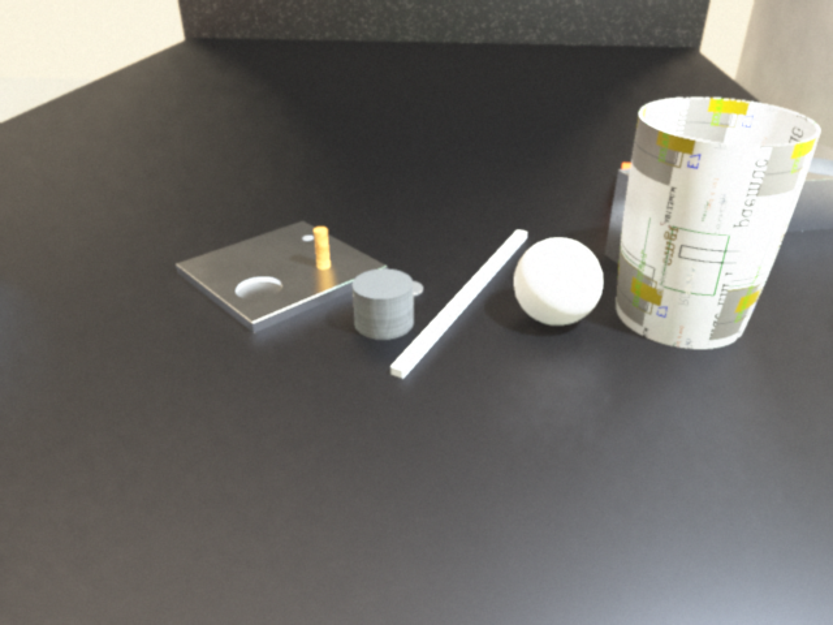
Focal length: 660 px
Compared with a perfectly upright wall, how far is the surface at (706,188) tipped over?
1 deg

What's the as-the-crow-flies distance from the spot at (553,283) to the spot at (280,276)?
199 millimetres

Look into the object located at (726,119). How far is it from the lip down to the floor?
129 millimetres

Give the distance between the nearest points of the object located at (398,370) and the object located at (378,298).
13 millimetres

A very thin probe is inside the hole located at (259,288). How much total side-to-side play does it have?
32 millimetres

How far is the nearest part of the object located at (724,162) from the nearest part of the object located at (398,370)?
91 millimetres

